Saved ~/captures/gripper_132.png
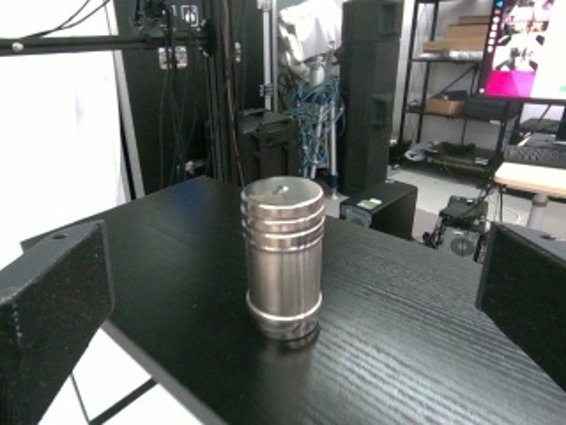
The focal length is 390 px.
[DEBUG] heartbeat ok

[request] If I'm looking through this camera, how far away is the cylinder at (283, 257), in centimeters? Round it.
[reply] About 19 centimeters from the camera.
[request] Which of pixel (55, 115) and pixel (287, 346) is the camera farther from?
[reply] That's pixel (55, 115).
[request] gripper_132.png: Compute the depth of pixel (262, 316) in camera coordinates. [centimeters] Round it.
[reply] Around 20 centimeters.
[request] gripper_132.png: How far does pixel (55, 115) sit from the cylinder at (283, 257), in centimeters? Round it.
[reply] I'd say 173 centimeters.
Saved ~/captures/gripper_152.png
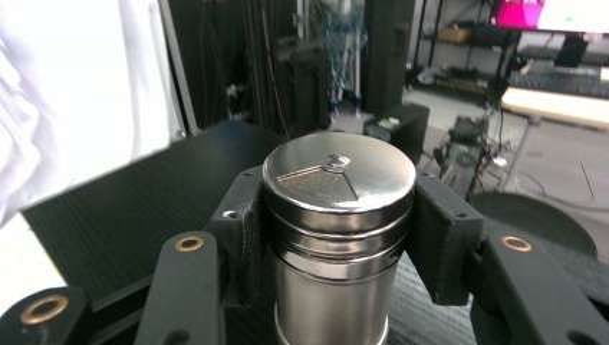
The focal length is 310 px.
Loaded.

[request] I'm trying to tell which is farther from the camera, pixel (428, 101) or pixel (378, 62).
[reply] The farther one is pixel (428, 101).
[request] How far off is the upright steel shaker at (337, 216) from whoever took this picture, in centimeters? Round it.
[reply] Around 6 centimeters.
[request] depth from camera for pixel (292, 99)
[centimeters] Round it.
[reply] About 193 centimeters.
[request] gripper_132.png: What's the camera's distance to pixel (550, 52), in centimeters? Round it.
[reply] About 127 centimeters.
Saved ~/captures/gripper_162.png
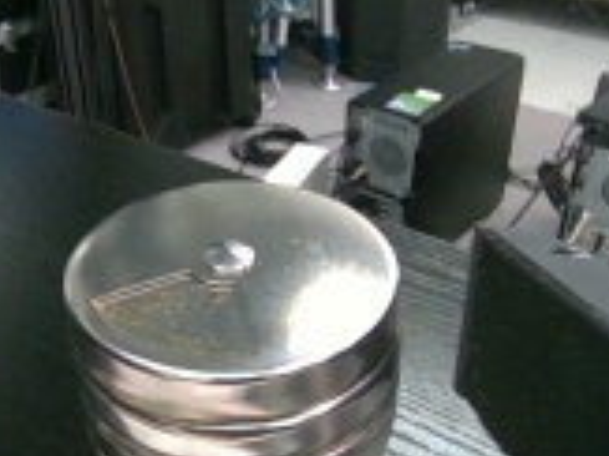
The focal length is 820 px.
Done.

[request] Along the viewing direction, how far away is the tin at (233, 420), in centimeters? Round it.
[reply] Roughly 9 centimeters from the viewpoint.
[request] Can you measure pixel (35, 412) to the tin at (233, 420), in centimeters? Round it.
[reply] Approximately 11 centimeters.
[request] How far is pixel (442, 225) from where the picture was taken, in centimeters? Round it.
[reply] About 177 centimeters.
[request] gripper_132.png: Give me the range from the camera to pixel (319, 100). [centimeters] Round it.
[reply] 233 centimeters, roughly.
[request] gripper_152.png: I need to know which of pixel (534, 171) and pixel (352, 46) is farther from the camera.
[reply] Pixel (352, 46), it's more distant.
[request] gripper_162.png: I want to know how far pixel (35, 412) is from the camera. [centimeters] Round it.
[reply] Estimated at 18 centimeters.
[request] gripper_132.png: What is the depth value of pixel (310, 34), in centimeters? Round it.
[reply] 254 centimeters or so.
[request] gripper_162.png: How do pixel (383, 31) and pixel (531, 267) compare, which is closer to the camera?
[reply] Pixel (531, 267) is closer.
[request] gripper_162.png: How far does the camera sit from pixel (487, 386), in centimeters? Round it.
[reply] About 10 centimeters from the camera.
